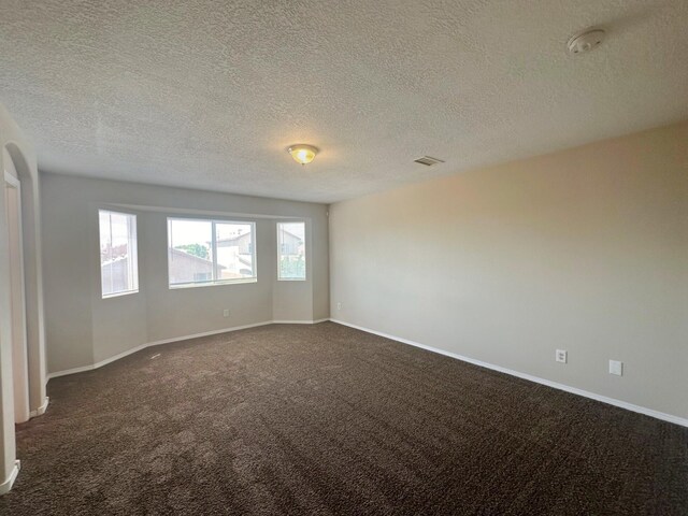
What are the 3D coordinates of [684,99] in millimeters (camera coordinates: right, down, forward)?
(2325, -1083, 1941)

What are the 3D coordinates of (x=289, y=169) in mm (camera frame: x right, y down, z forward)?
(-655, -1070, 3428)

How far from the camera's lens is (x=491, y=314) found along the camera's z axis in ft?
11.4

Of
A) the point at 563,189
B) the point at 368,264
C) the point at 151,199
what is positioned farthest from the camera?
the point at 368,264

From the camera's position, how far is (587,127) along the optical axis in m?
2.36

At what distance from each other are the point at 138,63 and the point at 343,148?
5.53 feet

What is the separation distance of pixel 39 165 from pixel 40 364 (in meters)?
2.12

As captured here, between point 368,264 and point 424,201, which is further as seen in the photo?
point 368,264

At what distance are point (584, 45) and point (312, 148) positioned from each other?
6.47 ft

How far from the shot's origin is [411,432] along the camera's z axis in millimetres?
2250

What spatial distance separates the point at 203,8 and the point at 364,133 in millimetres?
1483

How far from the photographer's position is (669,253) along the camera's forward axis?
2.36 m

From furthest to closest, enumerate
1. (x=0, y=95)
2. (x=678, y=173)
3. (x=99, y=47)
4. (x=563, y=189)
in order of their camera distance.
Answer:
1. (x=563, y=189)
2. (x=678, y=173)
3. (x=0, y=95)
4. (x=99, y=47)

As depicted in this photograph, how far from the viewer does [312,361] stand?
3.72m

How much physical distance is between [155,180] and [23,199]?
5.04ft

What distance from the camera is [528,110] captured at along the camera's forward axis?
2.06 m

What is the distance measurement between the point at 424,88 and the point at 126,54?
5.37ft

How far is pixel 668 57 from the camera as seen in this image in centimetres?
152

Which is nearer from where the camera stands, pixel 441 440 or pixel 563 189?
pixel 441 440

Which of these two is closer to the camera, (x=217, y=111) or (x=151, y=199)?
(x=217, y=111)

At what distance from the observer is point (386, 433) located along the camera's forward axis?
2.24 m

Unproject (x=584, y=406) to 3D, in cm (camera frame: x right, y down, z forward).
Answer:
(219, 136, 259)

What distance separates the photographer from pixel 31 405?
2.54m
